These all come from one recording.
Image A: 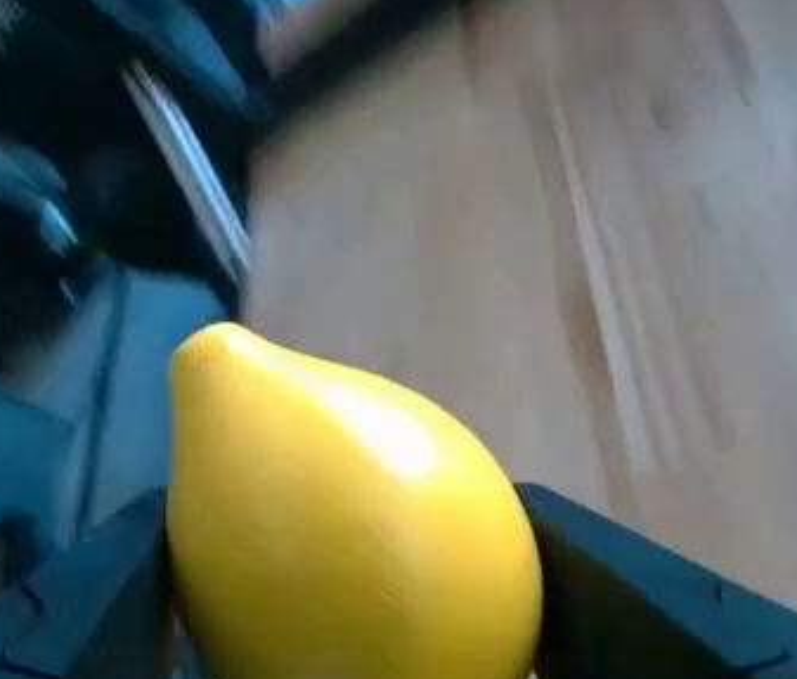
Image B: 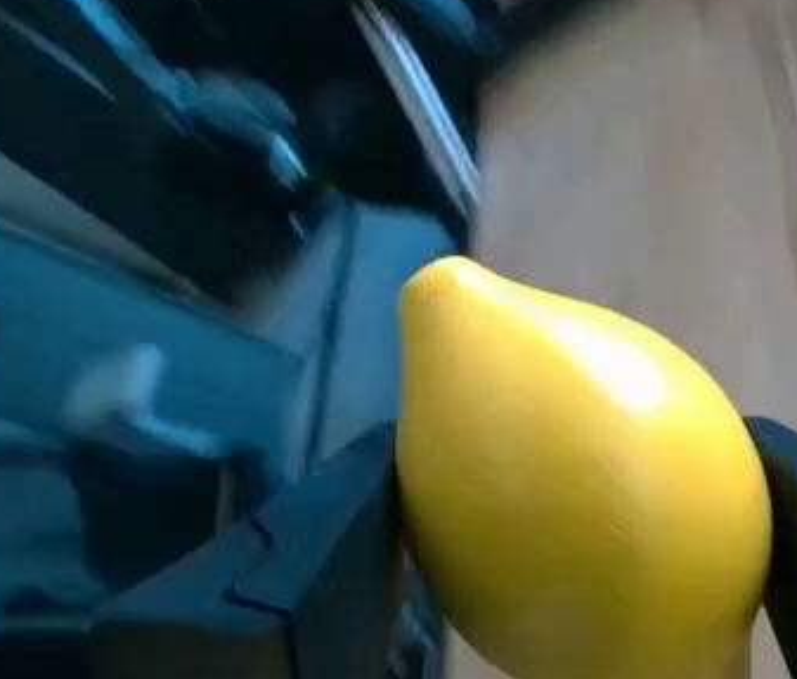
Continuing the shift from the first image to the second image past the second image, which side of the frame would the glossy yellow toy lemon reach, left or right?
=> right
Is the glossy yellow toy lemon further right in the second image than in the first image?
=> yes
